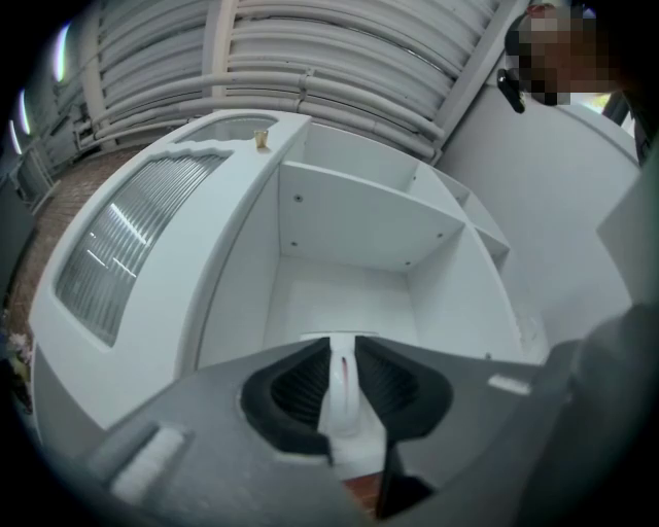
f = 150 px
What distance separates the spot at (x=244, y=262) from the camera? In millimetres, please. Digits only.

151

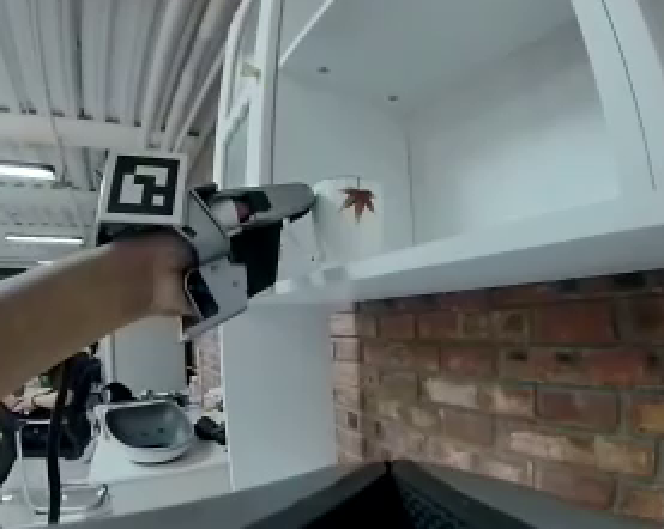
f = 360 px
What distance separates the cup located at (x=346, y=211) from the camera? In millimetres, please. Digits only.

362

